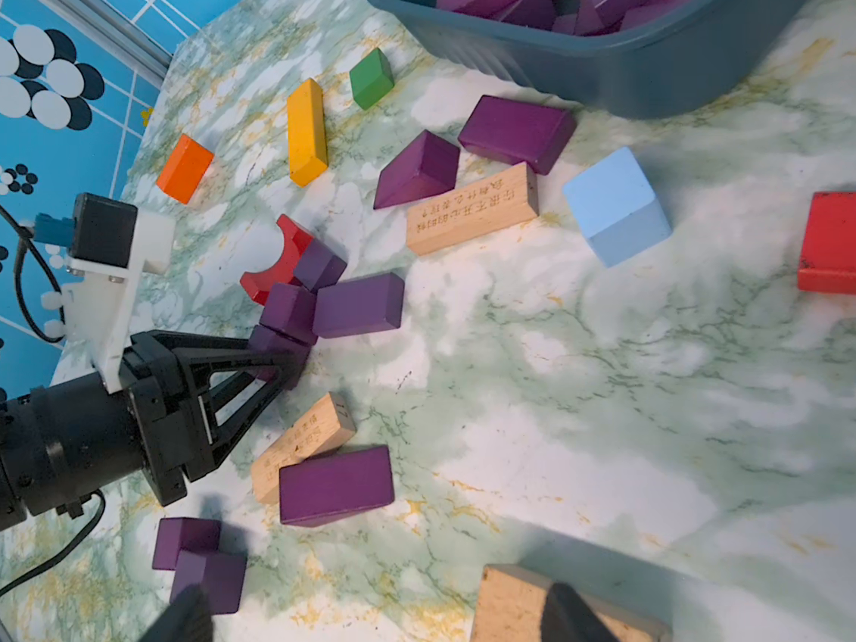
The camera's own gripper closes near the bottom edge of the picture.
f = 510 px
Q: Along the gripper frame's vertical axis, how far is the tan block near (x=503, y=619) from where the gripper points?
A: 0.081 m down.
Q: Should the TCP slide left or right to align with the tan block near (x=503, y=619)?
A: right
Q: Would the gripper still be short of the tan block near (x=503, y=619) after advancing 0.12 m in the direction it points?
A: No.
